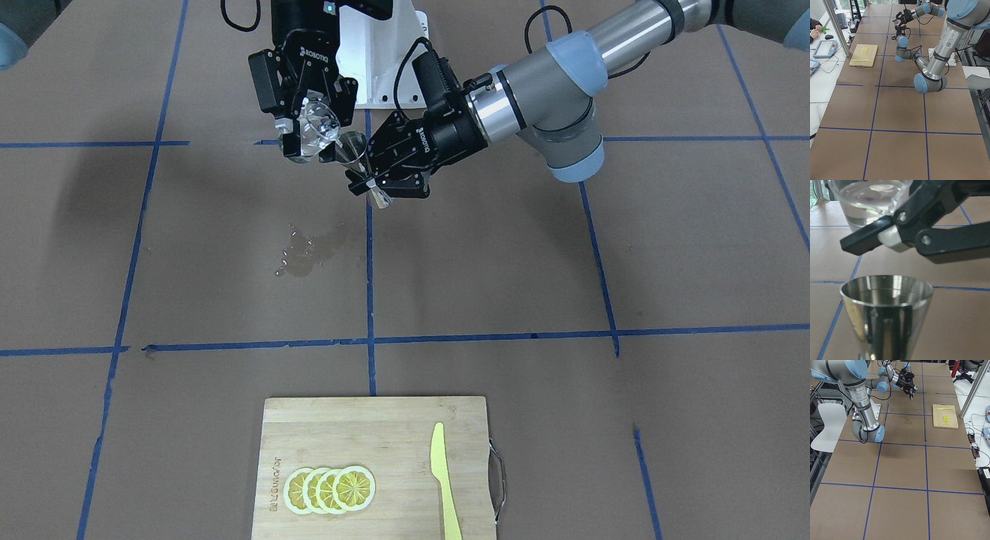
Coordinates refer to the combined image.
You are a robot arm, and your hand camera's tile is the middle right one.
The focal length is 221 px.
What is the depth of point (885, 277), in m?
0.241
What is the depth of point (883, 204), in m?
0.142
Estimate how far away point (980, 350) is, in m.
0.397
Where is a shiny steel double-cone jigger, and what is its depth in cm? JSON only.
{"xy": [885, 315], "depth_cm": 16.2}
